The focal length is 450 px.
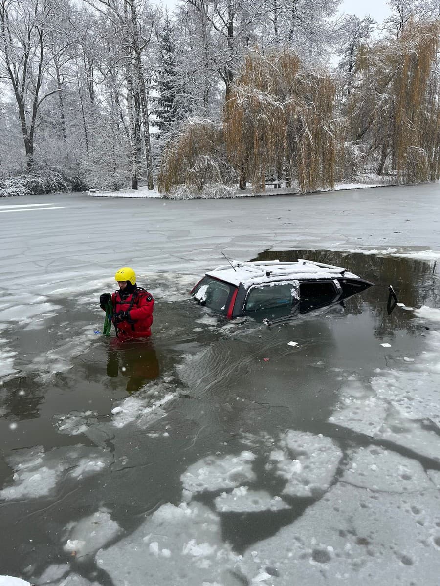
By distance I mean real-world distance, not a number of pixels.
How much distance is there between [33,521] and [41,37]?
149 feet

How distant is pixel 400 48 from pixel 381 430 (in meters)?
32.4

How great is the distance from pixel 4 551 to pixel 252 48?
99.8 ft

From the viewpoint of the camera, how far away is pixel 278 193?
29.1 metres

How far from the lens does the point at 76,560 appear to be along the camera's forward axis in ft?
10.3

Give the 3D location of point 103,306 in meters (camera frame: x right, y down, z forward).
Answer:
(-1.67, 0.19, 6.45)

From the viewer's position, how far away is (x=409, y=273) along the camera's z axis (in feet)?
34.2

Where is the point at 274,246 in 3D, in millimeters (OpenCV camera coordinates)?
(1653, -1429, 13773)

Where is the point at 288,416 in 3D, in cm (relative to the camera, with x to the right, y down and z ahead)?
(73, 131, 479)

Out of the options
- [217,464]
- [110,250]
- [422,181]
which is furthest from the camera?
[422,181]

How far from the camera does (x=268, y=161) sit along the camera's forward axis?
87.6 feet

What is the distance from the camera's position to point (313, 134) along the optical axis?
2592cm

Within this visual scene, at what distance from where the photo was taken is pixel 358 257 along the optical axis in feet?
40.4

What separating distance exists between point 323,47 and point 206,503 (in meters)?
43.2

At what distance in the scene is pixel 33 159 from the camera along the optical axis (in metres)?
40.6

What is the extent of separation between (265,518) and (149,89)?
4169 cm

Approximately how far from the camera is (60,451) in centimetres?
437

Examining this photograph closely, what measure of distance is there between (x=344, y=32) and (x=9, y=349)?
4488 centimetres

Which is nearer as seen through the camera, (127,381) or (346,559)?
(346,559)

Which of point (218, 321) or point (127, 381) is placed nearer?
point (127, 381)

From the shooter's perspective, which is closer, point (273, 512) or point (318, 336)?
point (273, 512)

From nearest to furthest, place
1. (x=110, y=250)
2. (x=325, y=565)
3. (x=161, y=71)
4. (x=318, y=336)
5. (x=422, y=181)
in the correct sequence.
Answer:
(x=325, y=565) → (x=318, y=336) → (x=110, y=250) → (x=422, y=181) → (x=161, y=71)

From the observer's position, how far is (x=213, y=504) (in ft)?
11.9
